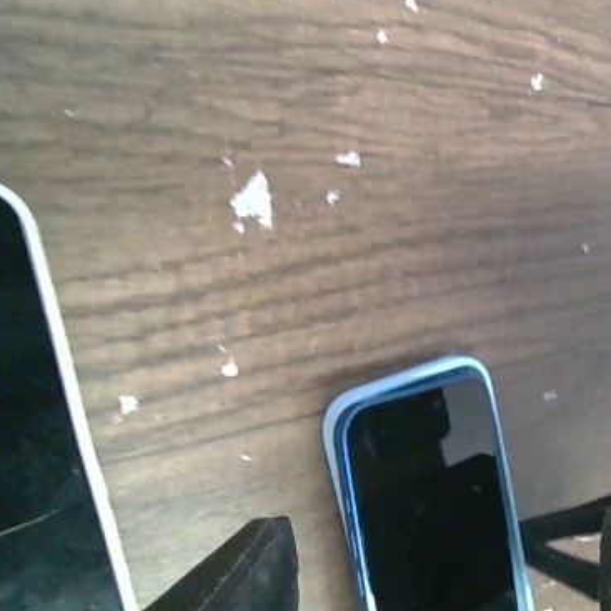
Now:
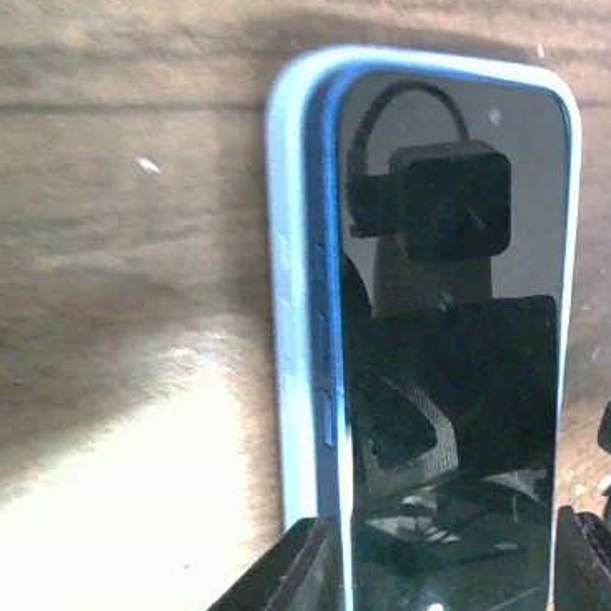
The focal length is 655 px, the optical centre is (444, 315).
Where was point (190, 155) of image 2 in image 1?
[264, 449]
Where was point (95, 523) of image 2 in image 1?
out of view
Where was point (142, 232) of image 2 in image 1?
[243, 490]
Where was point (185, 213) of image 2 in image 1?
[263, 478]
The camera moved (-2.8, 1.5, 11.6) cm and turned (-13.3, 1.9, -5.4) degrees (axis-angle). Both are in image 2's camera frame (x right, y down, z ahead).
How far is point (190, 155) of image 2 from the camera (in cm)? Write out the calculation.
Match in image 1: (264, 449)
Lens distortion: small
Without the rotation = (264, 449) rotated by (13.3, -1.9, 5.4) degrees = (239, 278)
Shift in y = 278 − 155 = 123 px
Pixels from centre = 278 − 315 = -37 px
Depth = (focal length × move down − pixels from centre × move ahead) ÷ shift = (655 × 1.5 − (-37) × 11.6) ÷ 123 = (982.5 − (-429.2)) ÷ 123 = 1411.7 ÷ 123 = 11.5 cm
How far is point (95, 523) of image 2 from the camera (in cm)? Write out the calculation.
Match in image 1: out of view, so can't triangulate
Depth by eye ≈ 11.4 cm
